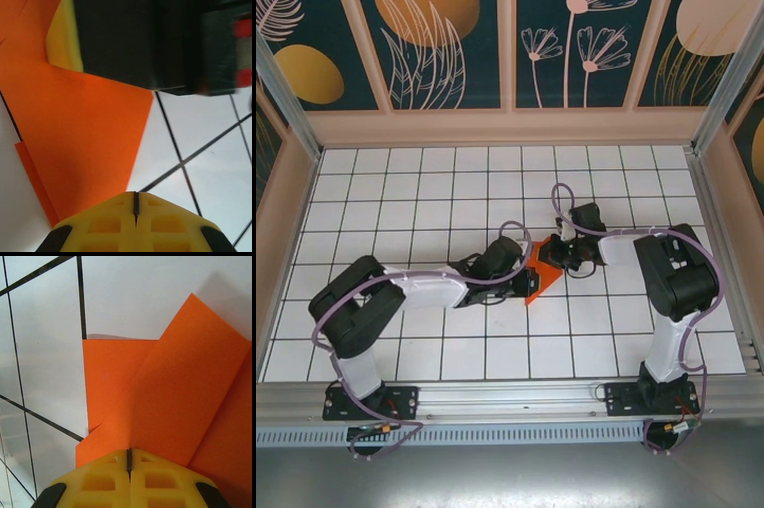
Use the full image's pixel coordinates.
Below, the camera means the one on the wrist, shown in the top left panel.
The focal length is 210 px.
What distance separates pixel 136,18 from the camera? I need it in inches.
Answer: 3.3in, roughly.
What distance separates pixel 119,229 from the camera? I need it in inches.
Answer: 2.8in, roughly.
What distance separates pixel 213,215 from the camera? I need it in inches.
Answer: 7.2in, roughly.
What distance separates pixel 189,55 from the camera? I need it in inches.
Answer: 3.4in, roughly.
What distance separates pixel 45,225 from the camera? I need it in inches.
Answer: 4.4in, roughly.
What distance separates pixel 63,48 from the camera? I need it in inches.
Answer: 3.9in, roughly.
